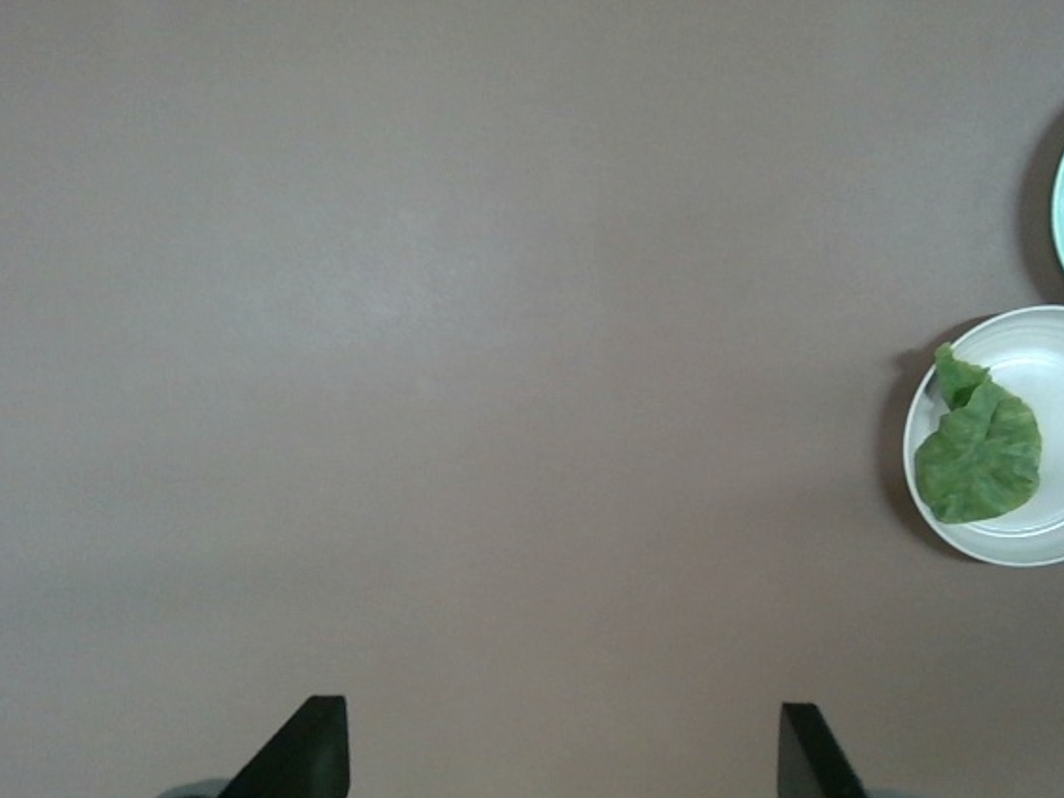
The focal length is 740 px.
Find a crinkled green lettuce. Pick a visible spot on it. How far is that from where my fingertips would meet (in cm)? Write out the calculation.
Where the fingertips would meet: at (564, 739), depth ≈ 16.4 cm
Crinkled green lettuce: at (976, 464), depth ≈ 56.1 cm
Ahead = object depth − fingertip depth = 56.1 − 16.4 = 39.7 cm
Right of the fingertips ≈ 29.2 cm
Down from the fingertips ≈ -6.0 cm
Straight-line distance = √(ahead² + right² + down²) = √(39.7² + 29.2² + (-6.0)²) = 49.6 cm
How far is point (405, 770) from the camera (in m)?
0.647
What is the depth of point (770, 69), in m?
0.525
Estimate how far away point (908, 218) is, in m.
0.541
